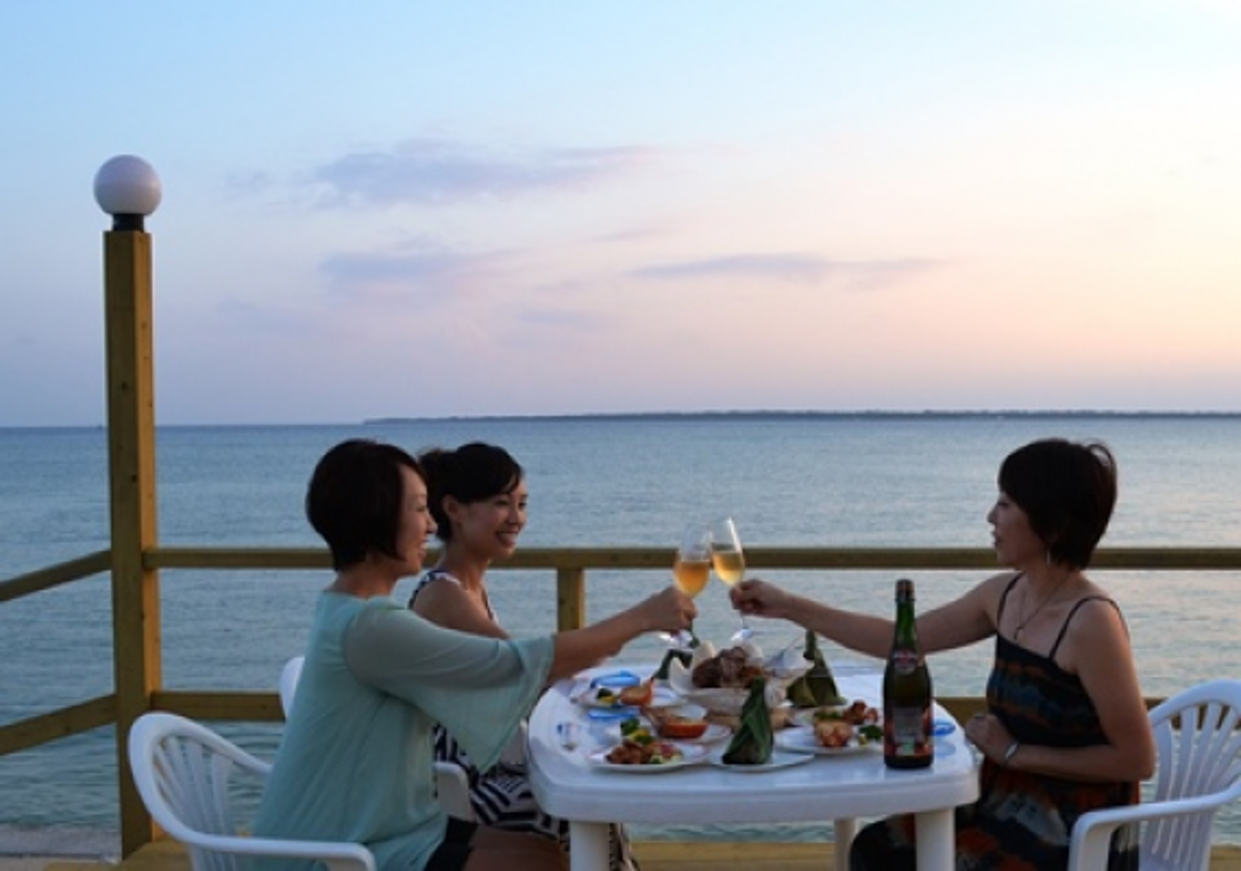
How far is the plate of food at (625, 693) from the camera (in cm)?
291.6
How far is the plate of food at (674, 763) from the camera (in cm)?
238.7
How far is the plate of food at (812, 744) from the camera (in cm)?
247.5
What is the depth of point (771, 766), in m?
2.38
